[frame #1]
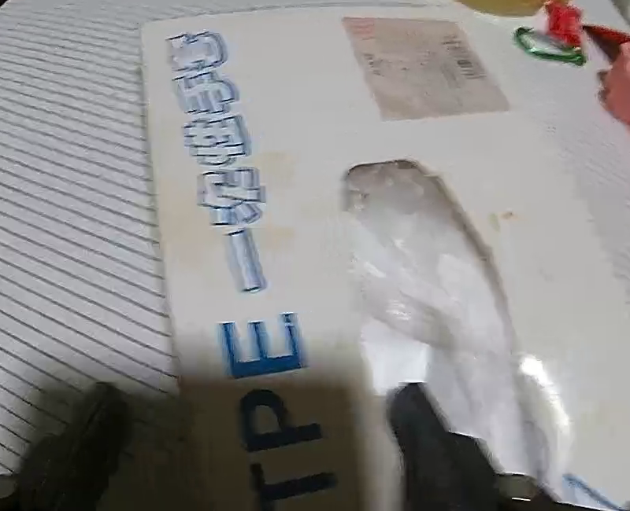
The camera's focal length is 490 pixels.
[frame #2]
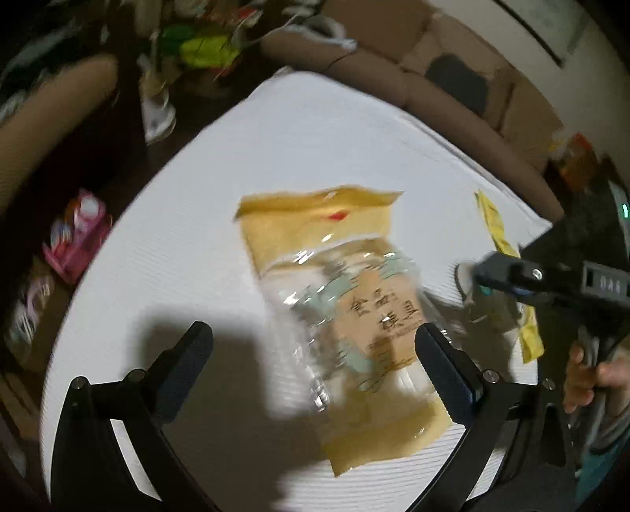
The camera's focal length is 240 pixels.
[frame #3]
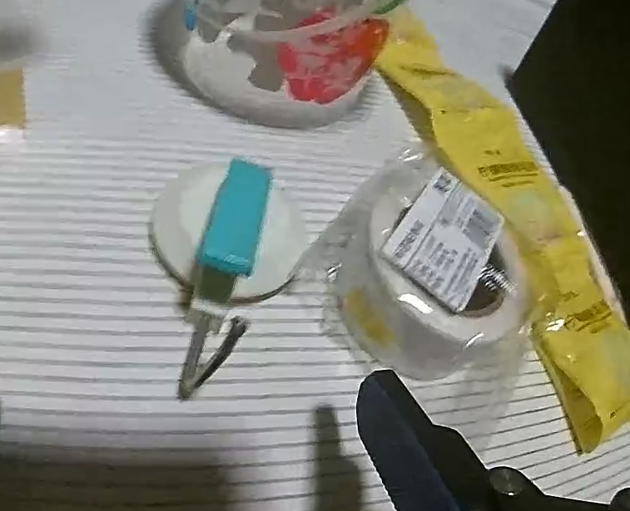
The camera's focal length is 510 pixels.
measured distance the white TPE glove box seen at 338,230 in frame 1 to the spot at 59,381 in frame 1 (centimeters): 8.6
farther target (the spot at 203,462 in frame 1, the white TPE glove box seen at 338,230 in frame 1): white TPE glove box seen at 338,230 in frame 1
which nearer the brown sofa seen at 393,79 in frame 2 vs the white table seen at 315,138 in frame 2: white table
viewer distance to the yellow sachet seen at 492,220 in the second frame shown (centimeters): 32.7
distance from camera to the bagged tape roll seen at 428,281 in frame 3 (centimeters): 14.3
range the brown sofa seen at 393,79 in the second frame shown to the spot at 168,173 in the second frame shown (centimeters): 90.4
